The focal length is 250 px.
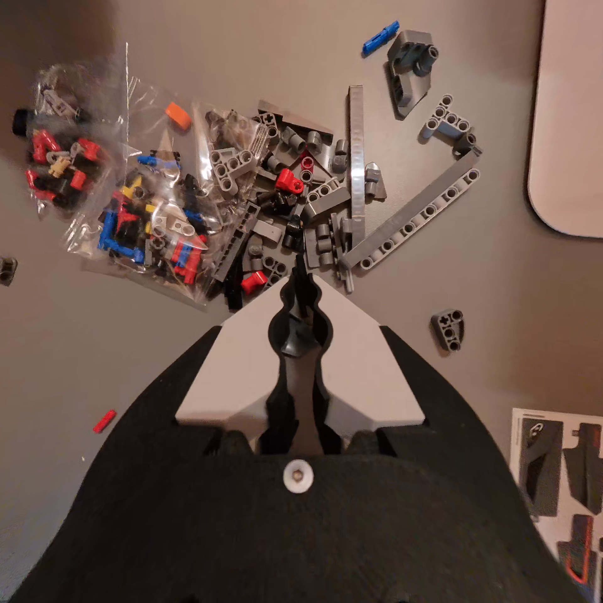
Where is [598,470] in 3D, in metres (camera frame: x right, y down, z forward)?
(0.175, 0.100, 0.149)

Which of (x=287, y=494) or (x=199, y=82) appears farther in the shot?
(x=199, y=82)

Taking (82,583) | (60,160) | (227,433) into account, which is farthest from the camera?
(60,160)

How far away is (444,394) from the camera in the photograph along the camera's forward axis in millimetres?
70

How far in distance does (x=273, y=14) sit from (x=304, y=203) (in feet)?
0.395

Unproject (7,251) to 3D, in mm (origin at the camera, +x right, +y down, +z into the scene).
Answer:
(-189, -32, 162)

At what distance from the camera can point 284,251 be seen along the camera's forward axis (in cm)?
15.8

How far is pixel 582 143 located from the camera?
14.9 centimetres

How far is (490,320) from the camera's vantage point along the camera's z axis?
0.504ft

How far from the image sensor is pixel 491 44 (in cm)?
15.5

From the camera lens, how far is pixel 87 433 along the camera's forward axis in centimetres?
15.9

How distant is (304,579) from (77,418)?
189 mm

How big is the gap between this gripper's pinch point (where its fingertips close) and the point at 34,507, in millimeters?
222

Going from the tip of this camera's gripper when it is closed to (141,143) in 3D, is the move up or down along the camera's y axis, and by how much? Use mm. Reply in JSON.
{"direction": "up", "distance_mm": 85}

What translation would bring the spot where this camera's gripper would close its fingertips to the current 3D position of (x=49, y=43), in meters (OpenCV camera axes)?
(-0.163, -0.151, 0.010)

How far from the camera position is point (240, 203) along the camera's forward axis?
0.149 metres

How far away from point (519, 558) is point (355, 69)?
220mm

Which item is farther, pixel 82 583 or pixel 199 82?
pixel 199 82

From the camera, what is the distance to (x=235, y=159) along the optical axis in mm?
139

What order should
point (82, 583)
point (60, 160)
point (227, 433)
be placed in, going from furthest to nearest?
point (60, 160)
point (227, 433)
point (82, 583)

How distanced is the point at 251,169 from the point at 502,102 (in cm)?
15.9

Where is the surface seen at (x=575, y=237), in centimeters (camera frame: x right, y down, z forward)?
(16.5, -3.8, 15.2)

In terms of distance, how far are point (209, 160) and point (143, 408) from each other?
13.4 centimetres

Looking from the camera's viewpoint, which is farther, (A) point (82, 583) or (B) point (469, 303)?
(B) point (469, 303)

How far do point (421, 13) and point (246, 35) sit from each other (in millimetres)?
109

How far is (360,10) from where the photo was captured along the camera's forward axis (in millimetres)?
158

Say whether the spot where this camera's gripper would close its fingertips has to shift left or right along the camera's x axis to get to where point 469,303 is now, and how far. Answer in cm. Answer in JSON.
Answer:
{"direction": "right", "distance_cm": 10.2}
